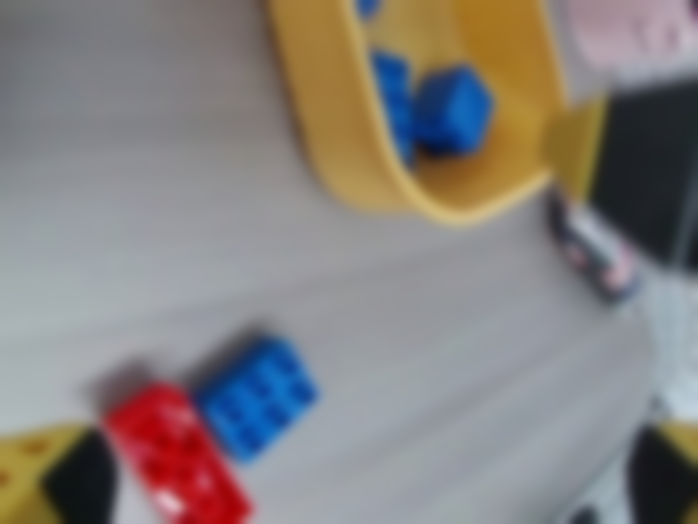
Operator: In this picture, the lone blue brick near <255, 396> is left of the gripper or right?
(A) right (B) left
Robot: (B)
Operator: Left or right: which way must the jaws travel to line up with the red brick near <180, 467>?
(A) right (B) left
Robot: (B)
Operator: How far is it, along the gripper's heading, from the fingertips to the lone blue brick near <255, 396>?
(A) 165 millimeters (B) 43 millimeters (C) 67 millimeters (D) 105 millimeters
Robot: (D)
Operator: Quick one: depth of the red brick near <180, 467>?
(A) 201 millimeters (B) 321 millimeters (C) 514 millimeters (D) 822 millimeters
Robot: (A)
